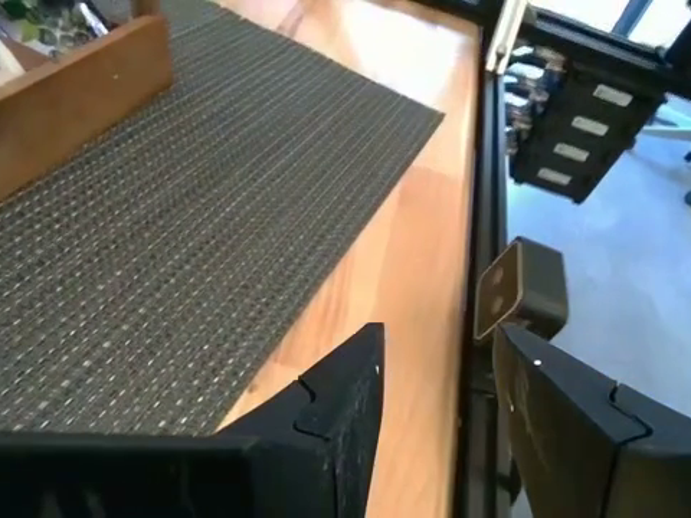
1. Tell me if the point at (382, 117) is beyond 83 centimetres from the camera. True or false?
False.
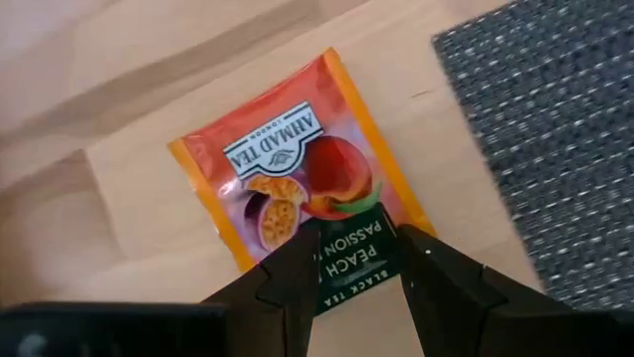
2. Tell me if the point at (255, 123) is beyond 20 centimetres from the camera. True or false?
False.
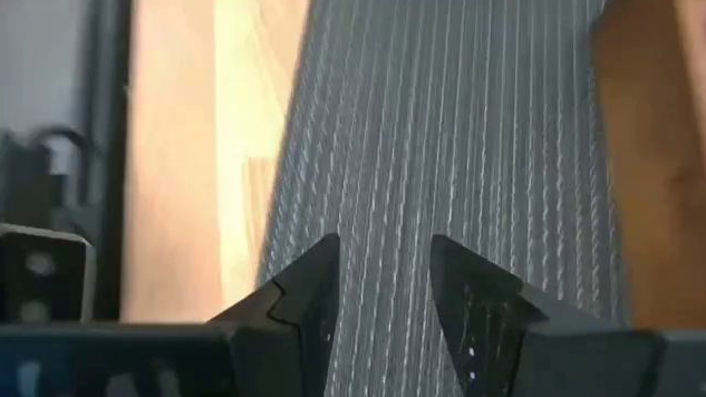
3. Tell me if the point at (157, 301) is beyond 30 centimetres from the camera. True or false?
False.
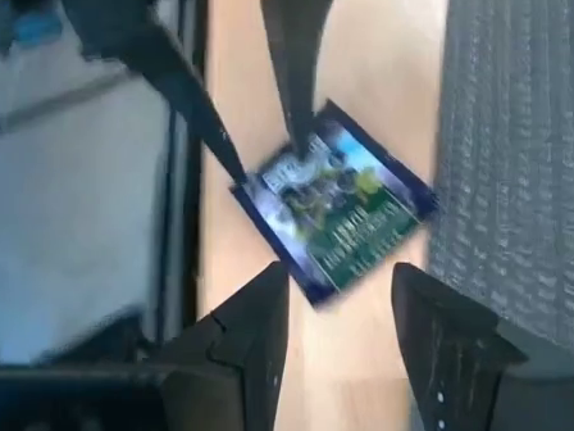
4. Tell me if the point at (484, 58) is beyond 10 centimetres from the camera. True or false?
True.
